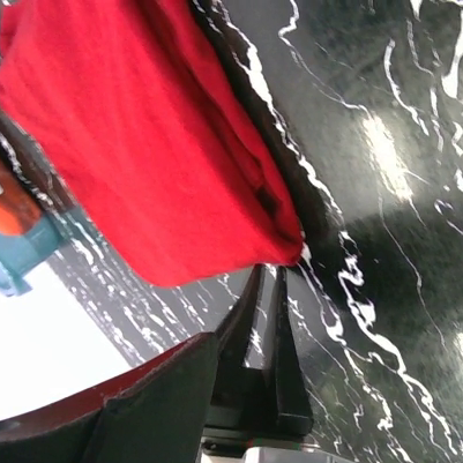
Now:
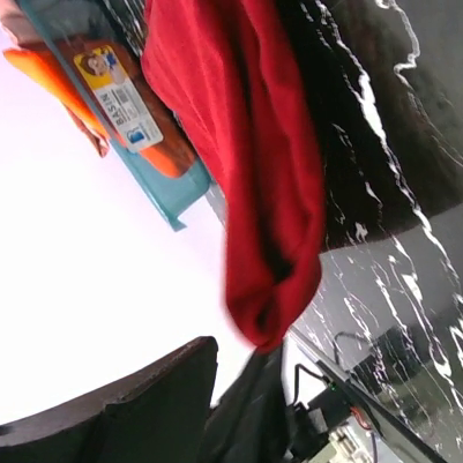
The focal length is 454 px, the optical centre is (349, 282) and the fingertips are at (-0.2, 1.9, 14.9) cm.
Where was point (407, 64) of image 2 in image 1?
[288, 27]
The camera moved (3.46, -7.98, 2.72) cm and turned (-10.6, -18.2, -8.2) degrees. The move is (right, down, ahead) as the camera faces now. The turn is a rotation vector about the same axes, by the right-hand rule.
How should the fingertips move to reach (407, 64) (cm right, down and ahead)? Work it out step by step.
Same point in image 1: (288, 27)
Lens distortion: small
Without the rotation = (288, 27) rotated by (10.6, 18.2, 8.2) degrees = (485, -102)
Parallax in y = -102 - 64 = -166 px
Pixels from centre = -102 - 282 = -384 px
Depth = (focal length * move down - pixels from centre * move ahead) / parallax = (454 * (-7.98) - (-384) * 2.72) / (-166) = (-3622.92 - (-1044.48)) / (-166) = -2578.44 / (-166) = 15.5 cm
Right of the camera = (x - centre x) * depth / focal length = (407 - 349) * 15.5 / 454 = 2.0 cm
Down from the camera = (y - centre y) * depth / focal length = (64 - 282) * 15.5 / 454 = -7.4 cm
From the fingertips = (right, down, depth) - fingertips = (2.0, -7.4, 15.5) - (-0.2, 1.9, 14.9) = (2.2, -9.3, 0.6) cm
Would the fingertips close on that exact spot? no
